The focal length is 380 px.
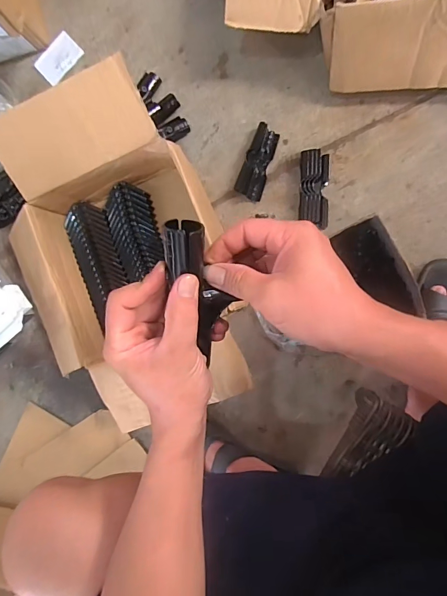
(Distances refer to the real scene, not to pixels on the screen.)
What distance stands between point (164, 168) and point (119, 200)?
0.356ft

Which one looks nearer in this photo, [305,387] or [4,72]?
[305,387]

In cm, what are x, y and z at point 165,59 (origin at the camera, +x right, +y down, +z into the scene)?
(-11.7, -48.1, 76.6)

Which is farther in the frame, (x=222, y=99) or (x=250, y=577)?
(x=222, y=99)

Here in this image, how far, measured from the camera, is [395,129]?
68.8 cm

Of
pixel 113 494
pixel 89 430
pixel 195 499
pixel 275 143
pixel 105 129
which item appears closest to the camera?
pixel 195 499

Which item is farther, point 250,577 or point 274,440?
point 274,440

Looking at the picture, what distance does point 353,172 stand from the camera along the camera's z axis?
70.1 centimetres

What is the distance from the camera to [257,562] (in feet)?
1.455

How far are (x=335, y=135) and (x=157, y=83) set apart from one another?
0.365m

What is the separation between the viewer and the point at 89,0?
2.652 feet

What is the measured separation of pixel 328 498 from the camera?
0.476 m

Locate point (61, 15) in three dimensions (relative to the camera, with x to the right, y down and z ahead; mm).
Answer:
(-351, -611, 823)

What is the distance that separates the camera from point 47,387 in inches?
32.63

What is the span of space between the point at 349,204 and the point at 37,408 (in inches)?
30.55

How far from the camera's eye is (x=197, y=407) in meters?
0.312

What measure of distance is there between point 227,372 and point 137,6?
2.497 feet

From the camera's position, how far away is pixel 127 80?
0.607m

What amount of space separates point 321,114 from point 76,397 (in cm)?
75.7

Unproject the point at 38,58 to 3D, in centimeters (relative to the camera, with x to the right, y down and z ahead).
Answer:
(-39.9, -51.6, 81.8)

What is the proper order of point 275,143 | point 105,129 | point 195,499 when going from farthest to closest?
point 275,143 > point 105,129 > point 195,499

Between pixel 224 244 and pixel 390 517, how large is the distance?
0.359 m

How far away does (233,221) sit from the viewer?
2.446ft
